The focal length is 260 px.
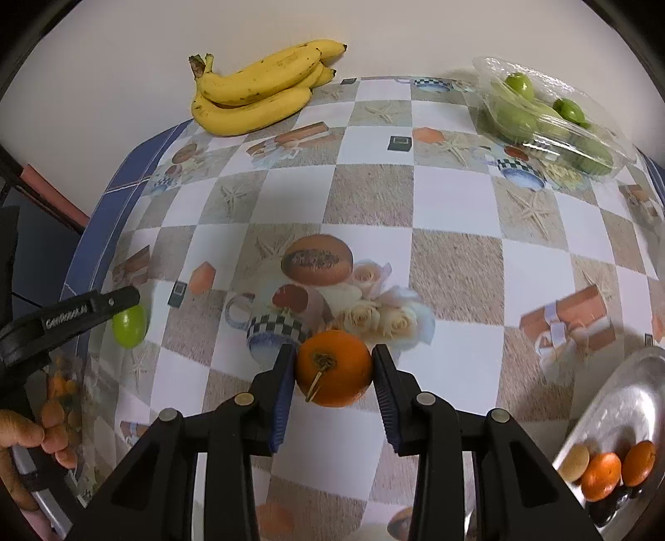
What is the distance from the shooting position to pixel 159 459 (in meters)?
0.043

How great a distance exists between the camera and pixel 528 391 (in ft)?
0.377

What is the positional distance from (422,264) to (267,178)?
0.162 meters

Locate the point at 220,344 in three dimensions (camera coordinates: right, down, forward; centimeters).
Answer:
(-8.4, 4.4, 17.8)

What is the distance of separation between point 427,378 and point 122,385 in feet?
0.957

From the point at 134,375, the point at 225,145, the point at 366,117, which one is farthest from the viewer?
the point at 225,145

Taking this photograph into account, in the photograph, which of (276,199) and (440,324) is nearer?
(440,324)

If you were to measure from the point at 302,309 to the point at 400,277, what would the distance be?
0.226ft

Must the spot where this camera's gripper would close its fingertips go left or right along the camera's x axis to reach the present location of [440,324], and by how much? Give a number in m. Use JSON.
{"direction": "right", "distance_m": 0.066}

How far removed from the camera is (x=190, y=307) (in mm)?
196

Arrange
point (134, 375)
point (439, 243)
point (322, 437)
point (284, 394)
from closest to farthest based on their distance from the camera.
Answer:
point (284, 394), point (322, 437), point (439, 243), point (134, 375)

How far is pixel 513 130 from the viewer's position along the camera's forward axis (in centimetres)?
15.7

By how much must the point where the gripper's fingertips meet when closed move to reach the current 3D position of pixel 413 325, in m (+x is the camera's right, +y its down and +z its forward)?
(0.049, -0.013, 0.021)

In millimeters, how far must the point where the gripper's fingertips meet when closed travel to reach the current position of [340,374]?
30

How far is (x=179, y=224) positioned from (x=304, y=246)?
16.0 centimetres

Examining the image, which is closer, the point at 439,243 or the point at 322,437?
the point at 322,437

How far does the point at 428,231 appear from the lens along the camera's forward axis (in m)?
0.166

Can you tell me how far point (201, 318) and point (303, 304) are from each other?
0.298 ft

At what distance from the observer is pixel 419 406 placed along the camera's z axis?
0.070 metres

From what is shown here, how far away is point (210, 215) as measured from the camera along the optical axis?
22.7 cm

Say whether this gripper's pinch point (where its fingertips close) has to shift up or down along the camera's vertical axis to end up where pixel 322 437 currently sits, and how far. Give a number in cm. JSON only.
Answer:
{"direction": "down", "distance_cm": 5.7}

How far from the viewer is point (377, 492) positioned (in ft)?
0.387

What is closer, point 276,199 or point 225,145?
point 276,199

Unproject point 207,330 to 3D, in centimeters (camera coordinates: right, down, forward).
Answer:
(-9.9, 3.5, 18.5)

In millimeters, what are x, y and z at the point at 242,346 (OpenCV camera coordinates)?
(-64, 44, 173)

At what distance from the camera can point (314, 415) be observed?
145 mm

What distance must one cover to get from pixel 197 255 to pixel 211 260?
2.1 centimetres
